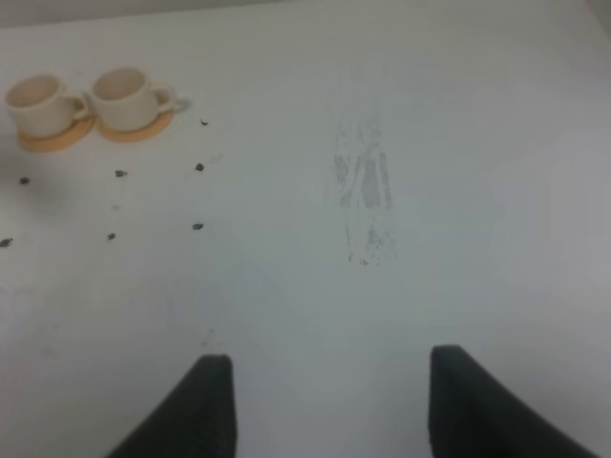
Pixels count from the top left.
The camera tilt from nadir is 41 deg.
